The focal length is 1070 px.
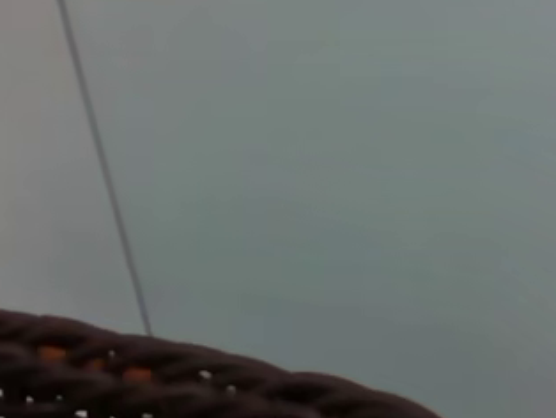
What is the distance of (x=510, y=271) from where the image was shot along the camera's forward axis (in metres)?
0.234

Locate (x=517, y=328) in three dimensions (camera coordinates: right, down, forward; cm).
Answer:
(5.5, 2.7, 24.1)

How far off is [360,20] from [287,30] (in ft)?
0.067

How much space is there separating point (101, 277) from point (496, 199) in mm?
144

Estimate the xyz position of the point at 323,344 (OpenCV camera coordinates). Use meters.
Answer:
(0.012, 0.036, 0.284)

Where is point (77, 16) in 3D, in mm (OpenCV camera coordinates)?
(-50, -48, 280)

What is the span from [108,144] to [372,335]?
8.9 cm

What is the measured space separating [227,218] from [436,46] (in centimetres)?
8.7

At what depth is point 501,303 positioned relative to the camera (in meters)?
0.240

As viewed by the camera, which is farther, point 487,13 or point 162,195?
point 162,195

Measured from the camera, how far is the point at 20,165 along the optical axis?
0.326 m

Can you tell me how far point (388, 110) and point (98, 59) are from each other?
87 millimetres

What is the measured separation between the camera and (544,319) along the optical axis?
9.25 inches

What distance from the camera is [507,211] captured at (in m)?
0.227

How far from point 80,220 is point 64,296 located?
3.4cm

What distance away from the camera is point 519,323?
9.44 inches

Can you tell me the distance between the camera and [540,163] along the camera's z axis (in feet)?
0.709

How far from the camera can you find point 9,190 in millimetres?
334

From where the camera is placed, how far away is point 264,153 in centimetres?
26.3

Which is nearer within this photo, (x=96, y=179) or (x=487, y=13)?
(x=487, y=13)
